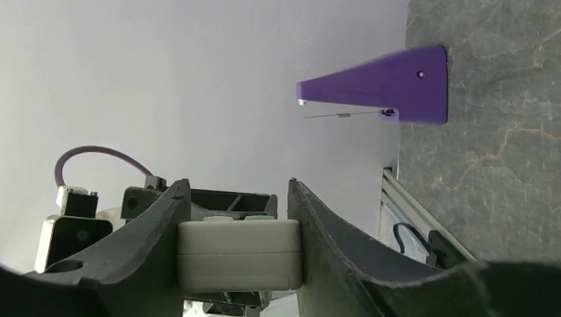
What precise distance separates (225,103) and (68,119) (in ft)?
0.962

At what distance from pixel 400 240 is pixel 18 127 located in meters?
0.729

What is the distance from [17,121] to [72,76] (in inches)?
5.51

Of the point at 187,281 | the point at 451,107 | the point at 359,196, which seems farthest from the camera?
the point at 359,196

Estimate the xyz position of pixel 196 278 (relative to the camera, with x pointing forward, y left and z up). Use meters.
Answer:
(0.112, 0.024, -0.034)

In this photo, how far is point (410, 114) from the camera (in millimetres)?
566

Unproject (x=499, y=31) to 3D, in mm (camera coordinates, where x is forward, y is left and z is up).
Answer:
(448, -236, 139)

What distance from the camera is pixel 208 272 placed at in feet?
0.369

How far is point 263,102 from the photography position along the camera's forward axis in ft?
2.429

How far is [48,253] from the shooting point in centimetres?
24.7

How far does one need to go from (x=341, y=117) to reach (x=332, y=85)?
21.3cm

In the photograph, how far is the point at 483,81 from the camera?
48.1 centimetres

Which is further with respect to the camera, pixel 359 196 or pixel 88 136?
pixel 359 196

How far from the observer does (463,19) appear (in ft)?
1.682

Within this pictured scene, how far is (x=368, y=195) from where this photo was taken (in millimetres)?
834

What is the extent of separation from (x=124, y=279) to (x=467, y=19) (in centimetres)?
54.0

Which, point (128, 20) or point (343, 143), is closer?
point (128, 20)

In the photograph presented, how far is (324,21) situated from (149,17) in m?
0.304

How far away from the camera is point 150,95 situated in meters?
0.709

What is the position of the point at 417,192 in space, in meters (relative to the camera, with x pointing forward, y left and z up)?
(0.675, -0.221, -0.054)

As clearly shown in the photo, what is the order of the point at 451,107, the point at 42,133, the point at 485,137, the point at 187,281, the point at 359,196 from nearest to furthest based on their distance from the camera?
the point at 187,281
the point at 485,137
the point at 451,107
the point at 42,133
the point at 359,196

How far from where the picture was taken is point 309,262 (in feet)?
0.320
